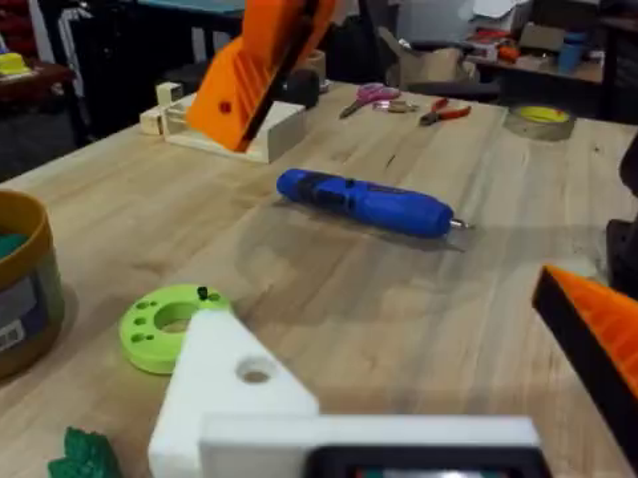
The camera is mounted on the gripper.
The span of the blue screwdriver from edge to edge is 4.2cm.
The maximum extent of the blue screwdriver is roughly 22.7cm.
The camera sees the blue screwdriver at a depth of 50.9cm.
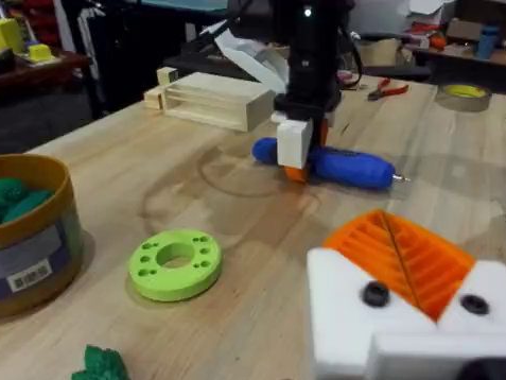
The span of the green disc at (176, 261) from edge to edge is 8.8cm.
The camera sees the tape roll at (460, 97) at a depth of 77.7cm.
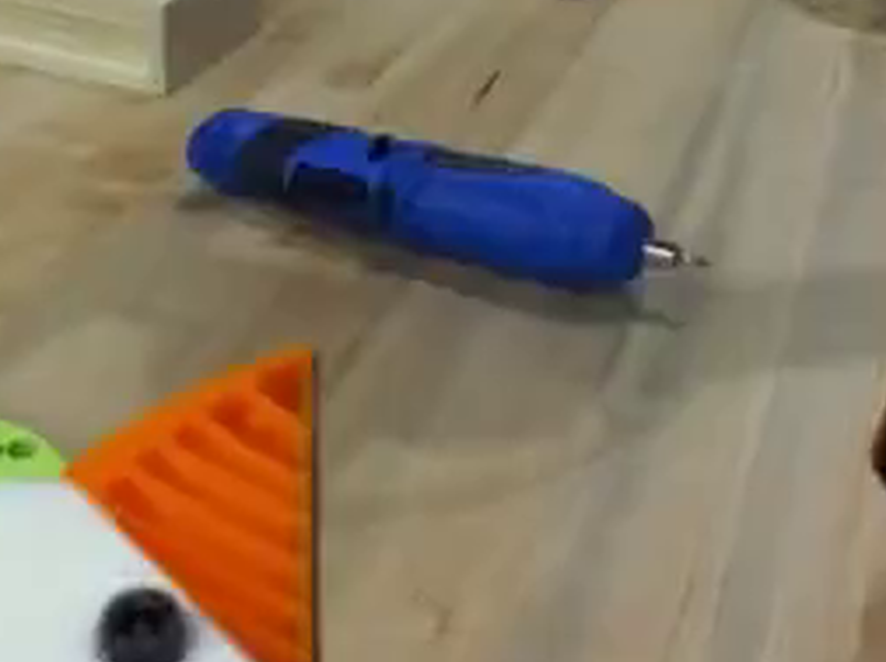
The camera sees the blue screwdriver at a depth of 50.9cm.
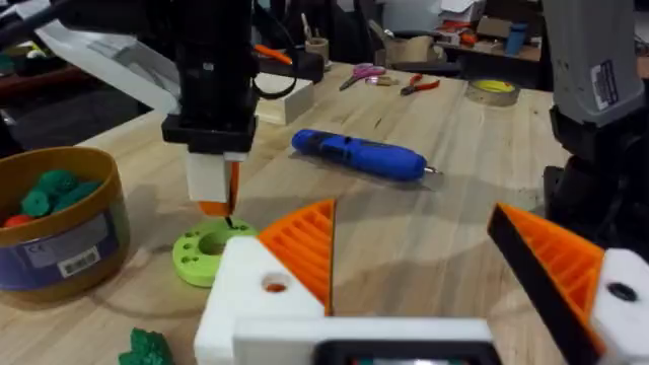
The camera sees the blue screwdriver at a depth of 50.6cm.
